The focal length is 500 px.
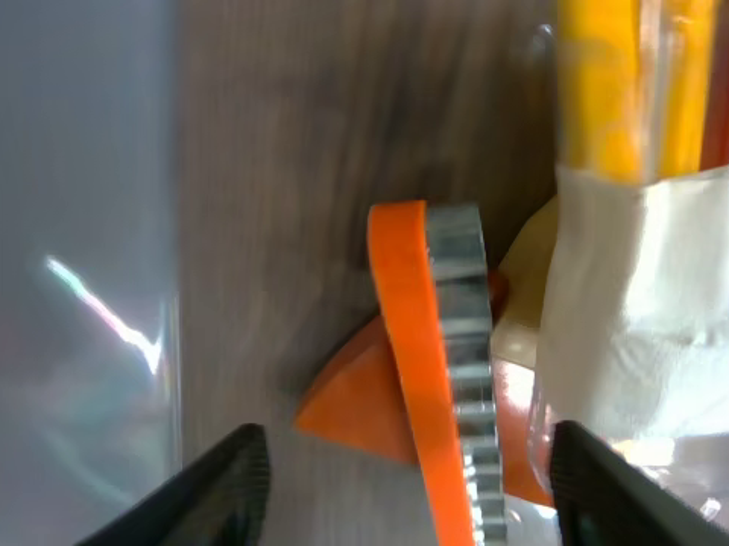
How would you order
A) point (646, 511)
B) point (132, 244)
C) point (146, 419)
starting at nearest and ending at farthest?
1. point (646, 511)
2. point (132, 244)
3. point (146, 419)

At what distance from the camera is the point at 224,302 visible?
142 mm

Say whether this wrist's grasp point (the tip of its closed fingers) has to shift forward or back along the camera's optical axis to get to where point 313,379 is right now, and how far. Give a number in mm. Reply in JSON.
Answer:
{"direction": "forward", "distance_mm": 56}

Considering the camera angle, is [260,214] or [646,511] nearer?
[646,511]

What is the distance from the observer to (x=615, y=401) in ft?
0.258

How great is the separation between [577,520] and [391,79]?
9.8 centimetres

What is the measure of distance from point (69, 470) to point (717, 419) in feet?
0.617

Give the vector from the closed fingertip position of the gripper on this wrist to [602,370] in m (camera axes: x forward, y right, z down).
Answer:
(-0.017, 0.031, -0.018)

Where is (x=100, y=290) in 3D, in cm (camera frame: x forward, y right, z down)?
(14.3, -7.2, 0.5)

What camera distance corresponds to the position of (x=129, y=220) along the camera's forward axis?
13.4 cm

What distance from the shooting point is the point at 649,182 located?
70 millimetres

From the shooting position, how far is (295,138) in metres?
0.122

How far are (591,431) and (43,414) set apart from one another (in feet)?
0.530

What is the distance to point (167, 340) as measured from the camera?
14.8cm

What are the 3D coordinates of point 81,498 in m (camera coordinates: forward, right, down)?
(0.177, -0.096, 0.077)

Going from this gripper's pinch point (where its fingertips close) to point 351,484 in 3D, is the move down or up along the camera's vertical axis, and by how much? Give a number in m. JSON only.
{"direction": "down", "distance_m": 0.038}

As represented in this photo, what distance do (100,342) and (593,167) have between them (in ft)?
0.459

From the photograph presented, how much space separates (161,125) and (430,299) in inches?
3.12

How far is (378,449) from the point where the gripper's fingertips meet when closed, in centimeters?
5.9

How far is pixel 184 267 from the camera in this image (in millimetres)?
138

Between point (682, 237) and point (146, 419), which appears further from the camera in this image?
point (146, 419)

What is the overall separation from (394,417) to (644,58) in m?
0.108

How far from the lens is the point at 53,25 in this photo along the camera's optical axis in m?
0.116

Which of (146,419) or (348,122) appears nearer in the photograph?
(348,122)

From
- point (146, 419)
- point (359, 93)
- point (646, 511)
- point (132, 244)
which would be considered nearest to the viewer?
point (646, 511)

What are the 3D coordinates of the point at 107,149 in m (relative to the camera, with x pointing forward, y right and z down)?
(0.127, -0.063, -0.030)

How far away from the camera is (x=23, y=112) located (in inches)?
4.91
